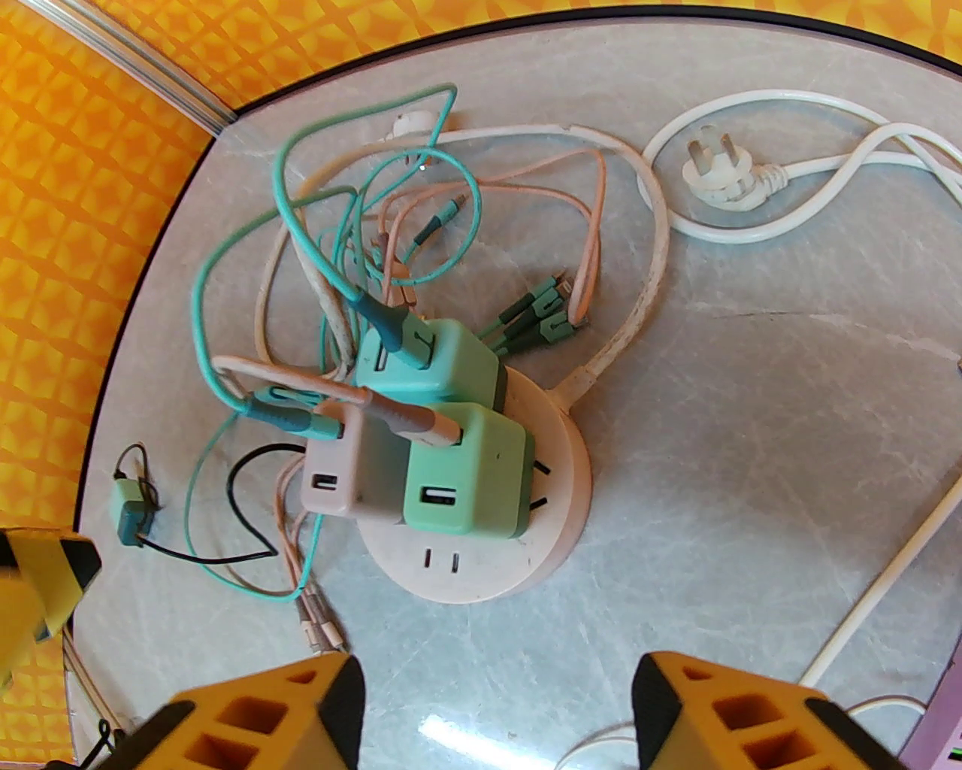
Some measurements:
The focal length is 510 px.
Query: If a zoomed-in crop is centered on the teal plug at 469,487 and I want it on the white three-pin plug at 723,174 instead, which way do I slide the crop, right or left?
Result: right
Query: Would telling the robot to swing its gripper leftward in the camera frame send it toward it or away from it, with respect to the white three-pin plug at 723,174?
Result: away from it
